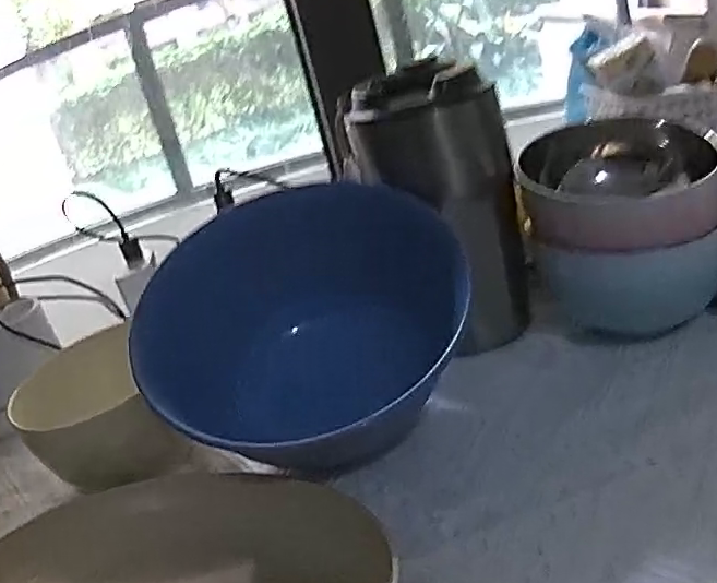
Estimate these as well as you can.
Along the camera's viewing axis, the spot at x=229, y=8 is seventy-three inches out.
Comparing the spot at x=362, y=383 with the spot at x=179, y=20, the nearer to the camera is the spot at x=362, y=383.
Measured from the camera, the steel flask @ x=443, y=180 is fourteen inches away.
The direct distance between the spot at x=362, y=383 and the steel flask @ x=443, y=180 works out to five inches.
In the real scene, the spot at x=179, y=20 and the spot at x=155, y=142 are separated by fifteen inches, point to point.
